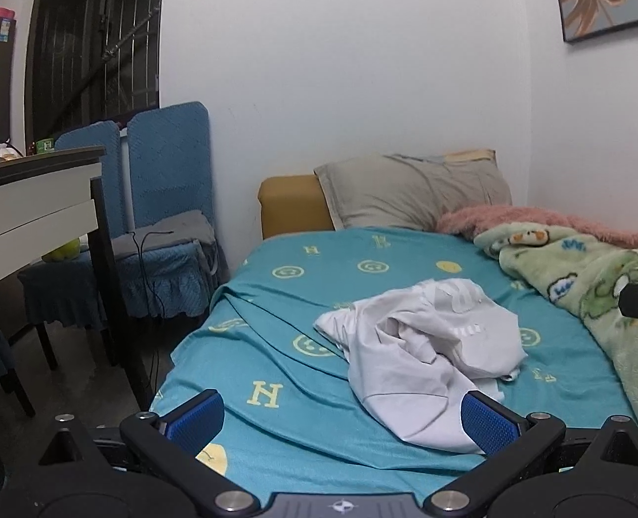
Prompt: Tell which is farther away: the teal bed sheet at pixel [266, 356] or the surface at [158, 60].
Response: surface at [158, 60]

Prompt: Tell which is farther away: the surface at [389, 210] or the crumpled white garment at pixel [427, 341].
Response: surface at [389, 210]

Prompt: Tell which is farther away: the surface at [172, 214] or the grey pillow at pixel [414, 190].
Response: surface at [172, 214]

Prompt: Tell which is farther away: the surface at [586, 87] or the surface at [238, 68].
Response: surface at [238, 68]

Prompt: Tell which is farther away: the surface at [168, 238] or the surface at [530, 444].
Response: surface at [168, 238]

Prompt: how far apart the grey pillow at pixel [414, 190] and the teal bed sheet at pixel [266, 356]
Give it in centimeters. Leave out the unit.
Response: 86.7

Prompt: The surface at [238, 68] and the crumpled white garment at pixel [427, 341]: distance, in centimeters? Leave out the unit.
Response: 133.0

Prompt: What's the as-the-crow-flies distance from the surface at [172, 214] to the surface at [168, 238], in centimeters? Leave out the unit.
Response: 30.6

